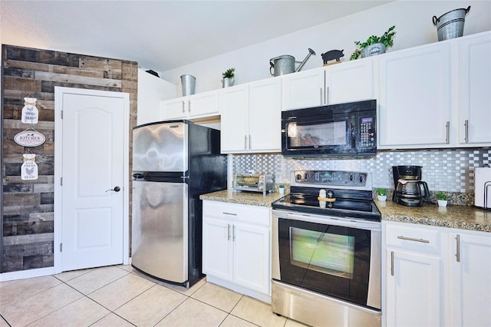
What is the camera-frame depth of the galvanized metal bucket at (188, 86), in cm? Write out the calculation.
Edges: (187, 74), (187, 96)
Real size across the view ≈ 30.8 cm
Size in the image = 96 - 74 = 22 px
Focal length ≈ 200 px
Depth = focal length * real size / size in the image = 200 * 30.8 / 22 = 280.0 cm
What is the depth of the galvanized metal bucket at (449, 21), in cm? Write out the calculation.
Edges: (432, 17), (470, 8)
Real size across the view ≈ 30.0 cm
Size in the image = sqrt((470 - 432)^2 + (17 - 8)^2) = 39 px
Depth = focal length * real size / size in the image = 200 * 30.0 / 39 = 153.8 cm
